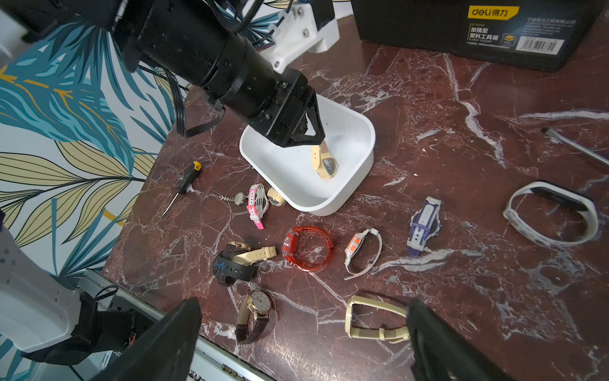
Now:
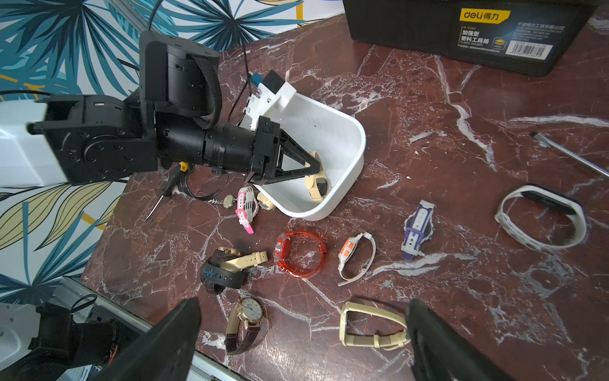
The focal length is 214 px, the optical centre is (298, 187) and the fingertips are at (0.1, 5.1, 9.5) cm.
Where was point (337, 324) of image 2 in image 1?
[343, 318]
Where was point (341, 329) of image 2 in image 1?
[347, 322]
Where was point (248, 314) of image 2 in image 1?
[258, 306]
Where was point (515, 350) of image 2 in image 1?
[522, 346]
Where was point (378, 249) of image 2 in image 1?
[385, 245]
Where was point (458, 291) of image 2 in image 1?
[464, 287]
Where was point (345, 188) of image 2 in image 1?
[354, 185]
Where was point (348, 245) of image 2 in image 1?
[354, 241]
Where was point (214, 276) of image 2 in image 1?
[226, 269]
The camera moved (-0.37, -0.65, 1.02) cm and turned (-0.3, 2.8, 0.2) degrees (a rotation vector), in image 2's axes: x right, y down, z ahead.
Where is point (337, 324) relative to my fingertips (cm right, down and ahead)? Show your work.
In image 1: (343, 318)
Lens distortion: small
Corrected for the turn = (343, 318) rotated by (0.3, -2.8, -0.2) degrees = (333, 315)
Shift in y = 315 - 324 = -9 px, too small to triangulate
Depth ≈ 28.1 cm
Right of the camera ≈ 5.0 cm
Down from the camera ≈ 16.8 cm
From the fingertips = (right, down, depth) - fingertips = (5.0, 16.8, 28.1) - (0.1, 5.1, 9.5) = (4.9, 11.7, 18.6) cm
Between the fingers? no
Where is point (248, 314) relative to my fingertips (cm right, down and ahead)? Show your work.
In image 1: (258, 306)
Lens distortion: small
Corrected for the turn = (258, 306) rotated by (0.3, -2.8, -0.2) degrees = (248, 306)
Shift in y = 306 - 314 = -8 px, too small to triangulate
Depth ≈ 30.1 cm
Right of the camera ≈ -7.0 cm
Down from the camera ≈ 16.7 cm
From the fingertips = (right, down, depth) - fingertips = (-7.0, 16.7, 30.1) - (0.1, 5.1, 9.5) = (-7.1, 11.6, 20.6) cm
Between the fingers? no
